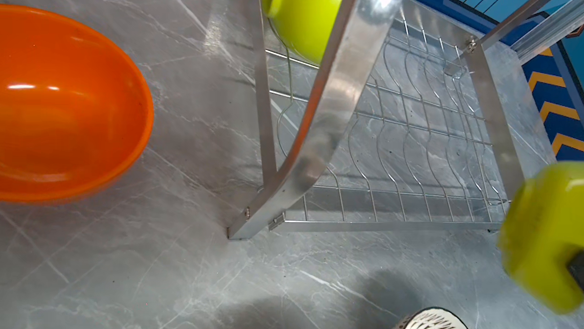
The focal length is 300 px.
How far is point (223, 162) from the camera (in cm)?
26.9
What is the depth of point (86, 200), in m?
0.209
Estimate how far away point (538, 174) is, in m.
0.227
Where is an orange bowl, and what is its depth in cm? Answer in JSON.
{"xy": [32, 114], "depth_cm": 18.8}
